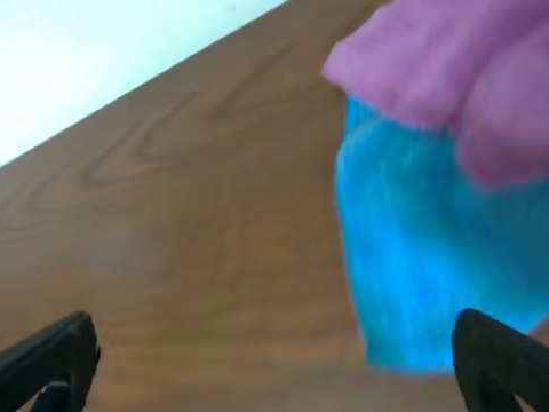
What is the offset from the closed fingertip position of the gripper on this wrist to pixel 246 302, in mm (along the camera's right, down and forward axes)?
(-19, 36, 175)

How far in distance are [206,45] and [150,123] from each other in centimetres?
10.8

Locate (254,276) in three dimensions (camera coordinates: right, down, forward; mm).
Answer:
(-15, 52, 274)

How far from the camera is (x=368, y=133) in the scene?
25.5 centimetres

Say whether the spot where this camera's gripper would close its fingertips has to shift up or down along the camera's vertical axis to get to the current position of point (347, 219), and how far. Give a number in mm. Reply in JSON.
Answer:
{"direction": "up", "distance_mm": 26}

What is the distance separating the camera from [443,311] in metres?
0.196

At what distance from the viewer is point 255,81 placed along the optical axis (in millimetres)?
348

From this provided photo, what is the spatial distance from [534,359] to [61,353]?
0.095 meters

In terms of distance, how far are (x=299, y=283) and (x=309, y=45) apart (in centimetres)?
21.1

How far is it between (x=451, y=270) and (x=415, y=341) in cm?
4.2

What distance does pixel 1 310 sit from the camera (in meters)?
0.424

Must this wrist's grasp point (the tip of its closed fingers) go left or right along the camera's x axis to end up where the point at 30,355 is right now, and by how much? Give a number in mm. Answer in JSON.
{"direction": "left", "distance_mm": 45}

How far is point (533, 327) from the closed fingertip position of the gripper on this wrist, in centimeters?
15.0

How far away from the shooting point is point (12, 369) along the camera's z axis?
6.5cm

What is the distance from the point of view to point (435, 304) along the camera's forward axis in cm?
19.9

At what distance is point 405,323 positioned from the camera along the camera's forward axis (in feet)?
0.669

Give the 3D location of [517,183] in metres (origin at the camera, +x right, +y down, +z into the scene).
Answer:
(0.128, -0.012, 0.196)

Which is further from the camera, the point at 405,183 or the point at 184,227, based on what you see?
the point at 184,227

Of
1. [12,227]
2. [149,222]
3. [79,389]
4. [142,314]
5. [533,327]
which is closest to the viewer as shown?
[79,389]

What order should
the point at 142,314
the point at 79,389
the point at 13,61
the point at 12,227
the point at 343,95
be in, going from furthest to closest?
the point at 12,227, the point at 13,61, the point at 142,314, the point at 343,95, the point at 79,389

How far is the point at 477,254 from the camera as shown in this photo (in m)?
0.197

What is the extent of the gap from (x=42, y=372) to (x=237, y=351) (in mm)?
199

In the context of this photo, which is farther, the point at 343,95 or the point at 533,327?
the point at 343,95

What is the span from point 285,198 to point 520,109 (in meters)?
0.158

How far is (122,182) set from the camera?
395 millimetres

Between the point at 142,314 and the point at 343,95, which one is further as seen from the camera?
the point at 142,314

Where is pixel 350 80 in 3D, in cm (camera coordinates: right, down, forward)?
(5.8, -9.6, 28.4)
